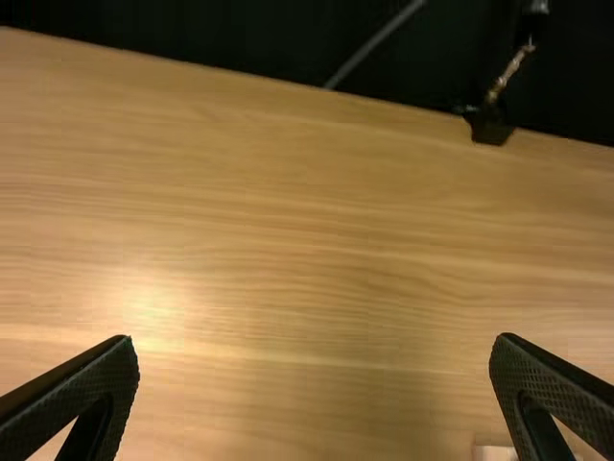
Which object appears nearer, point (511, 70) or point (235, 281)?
point (235, 281)

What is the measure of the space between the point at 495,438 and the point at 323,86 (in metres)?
0.48

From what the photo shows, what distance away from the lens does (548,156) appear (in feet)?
1.71

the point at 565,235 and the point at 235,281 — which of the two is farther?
the point at 565,235

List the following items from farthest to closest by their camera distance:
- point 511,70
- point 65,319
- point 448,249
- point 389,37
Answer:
point 389,37
point 511,70
point 448,249
point 65,319

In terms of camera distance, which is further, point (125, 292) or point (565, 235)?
point (565, 235)

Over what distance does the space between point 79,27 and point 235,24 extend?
0.21m

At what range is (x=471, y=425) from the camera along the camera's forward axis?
0.30 m

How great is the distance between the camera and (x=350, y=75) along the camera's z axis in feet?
1.81

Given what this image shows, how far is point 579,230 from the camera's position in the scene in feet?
1.48

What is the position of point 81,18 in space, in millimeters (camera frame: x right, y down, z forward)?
(-304, -279, 493)

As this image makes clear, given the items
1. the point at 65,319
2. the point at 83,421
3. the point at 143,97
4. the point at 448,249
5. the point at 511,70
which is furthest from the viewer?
the point at 511,70

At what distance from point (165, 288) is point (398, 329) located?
0.20 metres

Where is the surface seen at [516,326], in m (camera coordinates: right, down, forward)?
(0.199, 0.094, 0.360)

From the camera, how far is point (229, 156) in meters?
0.40

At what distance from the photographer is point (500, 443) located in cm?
29.7

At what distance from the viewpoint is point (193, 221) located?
13.86 inches

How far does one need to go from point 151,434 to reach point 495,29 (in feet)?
1.98

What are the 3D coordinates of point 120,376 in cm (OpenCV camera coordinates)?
(-3.8, 3.0, 7.4)

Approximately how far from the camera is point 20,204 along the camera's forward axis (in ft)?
1.07

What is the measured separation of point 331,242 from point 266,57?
31.3 cm

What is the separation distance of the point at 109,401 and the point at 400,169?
0.41m

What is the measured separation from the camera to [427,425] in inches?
11.55
